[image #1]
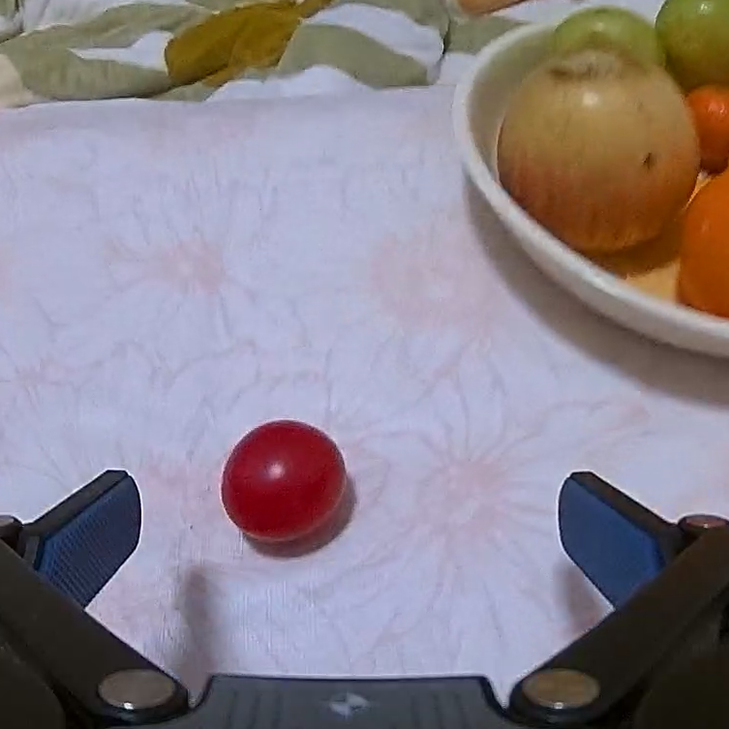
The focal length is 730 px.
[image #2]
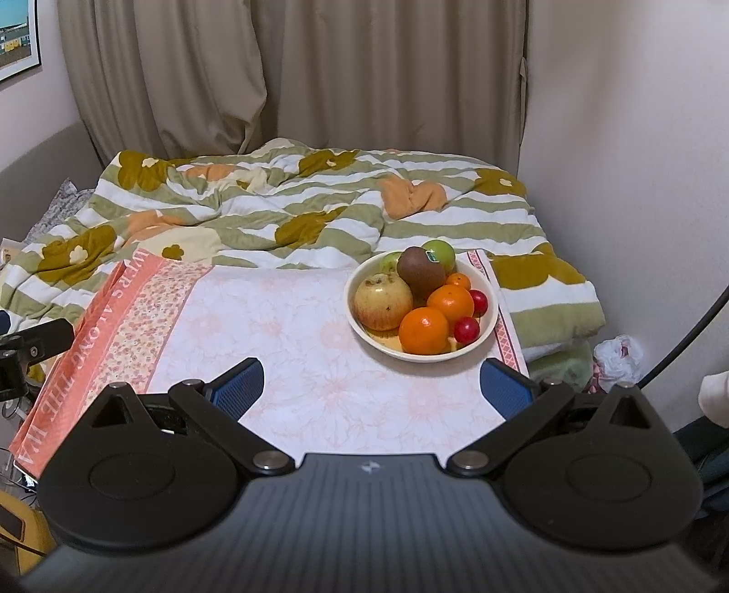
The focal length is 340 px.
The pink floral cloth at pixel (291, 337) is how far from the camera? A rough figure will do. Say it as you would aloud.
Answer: forty-three centimetres
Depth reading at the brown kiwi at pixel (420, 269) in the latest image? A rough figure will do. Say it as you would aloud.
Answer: forty-one centimetres
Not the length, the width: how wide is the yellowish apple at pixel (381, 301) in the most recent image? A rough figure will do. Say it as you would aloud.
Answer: seven centimetres
